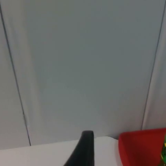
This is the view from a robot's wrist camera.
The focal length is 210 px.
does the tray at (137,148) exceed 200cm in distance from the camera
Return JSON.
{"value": false}

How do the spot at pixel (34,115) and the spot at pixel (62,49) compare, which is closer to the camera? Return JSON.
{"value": "spot at pixel (62,49)"}

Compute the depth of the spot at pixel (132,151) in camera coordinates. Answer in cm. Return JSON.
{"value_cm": 70.7}

